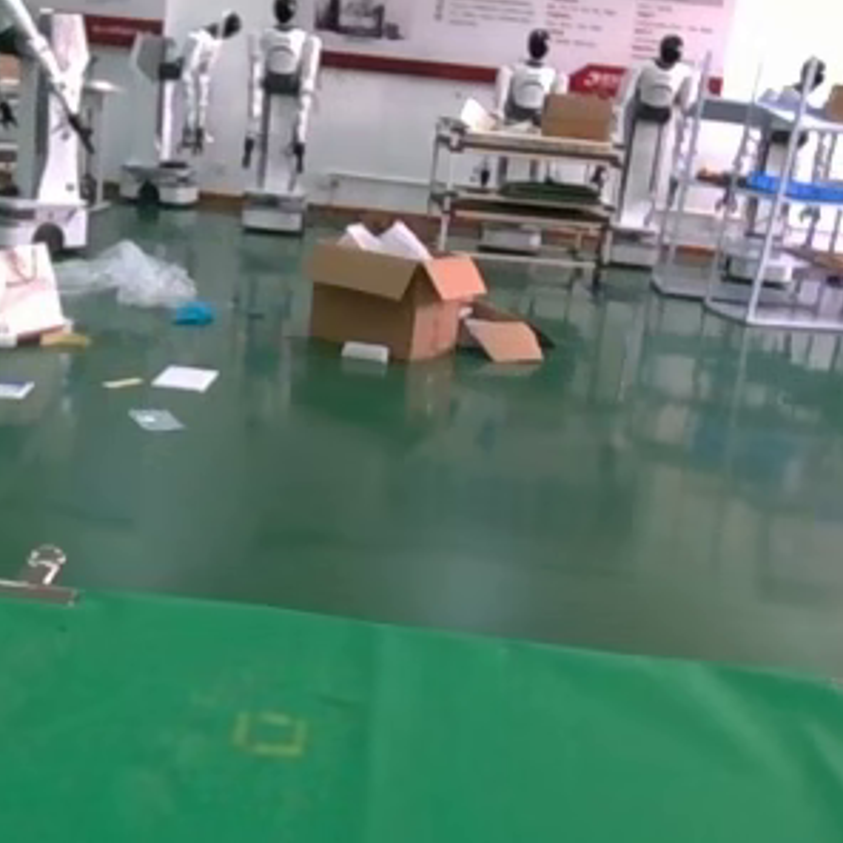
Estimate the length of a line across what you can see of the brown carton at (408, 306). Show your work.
Real span ≈ 57.3 cm
Edge pixels: (313, 295), (460, 312)
Span in pixels = √((460 - 313)² + (312 - 295)²) = 148 px
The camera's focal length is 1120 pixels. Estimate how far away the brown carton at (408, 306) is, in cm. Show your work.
Depth = focal length · real span / span in pixels = 1120 · 57.3 / 148 = 433.6 cm
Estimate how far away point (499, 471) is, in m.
3.47
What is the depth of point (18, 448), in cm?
310.1
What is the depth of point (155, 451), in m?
3.21
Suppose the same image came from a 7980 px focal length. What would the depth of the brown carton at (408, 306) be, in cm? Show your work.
Depth = focal length · real span / span in pixels = 7980 · 57.3 / 148 = 3089.6 cm
